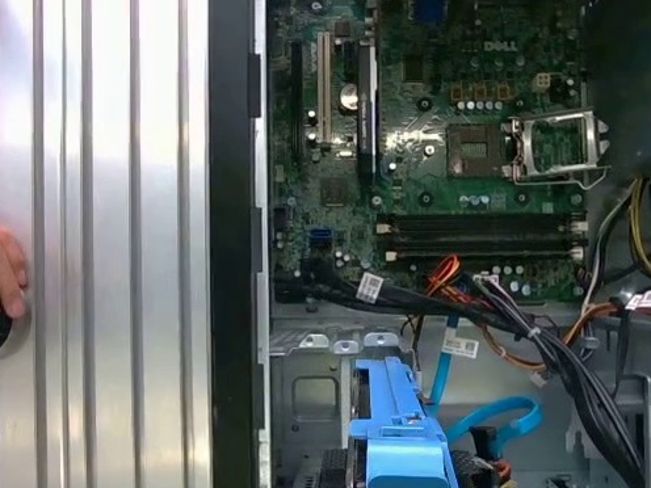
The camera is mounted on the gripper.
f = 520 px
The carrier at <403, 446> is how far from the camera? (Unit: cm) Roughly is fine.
About 12 centimeters from the camera.
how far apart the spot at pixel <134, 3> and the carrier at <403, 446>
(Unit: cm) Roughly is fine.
Best guess: 45 centimeters.
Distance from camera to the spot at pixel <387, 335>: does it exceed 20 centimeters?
Yes.
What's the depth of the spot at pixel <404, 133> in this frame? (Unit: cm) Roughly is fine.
I'd say 41 centimeters.
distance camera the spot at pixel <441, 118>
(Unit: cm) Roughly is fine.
I'd say 41 centimeters.
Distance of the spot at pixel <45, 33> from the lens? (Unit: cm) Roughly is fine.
Its depth is about 45 centimeters.
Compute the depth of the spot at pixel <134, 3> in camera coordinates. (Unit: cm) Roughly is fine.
I'd say 45 centimeters.
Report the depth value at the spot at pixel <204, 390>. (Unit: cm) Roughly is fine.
The spot at pixel <204, 390> sits about 43 centimeters away.
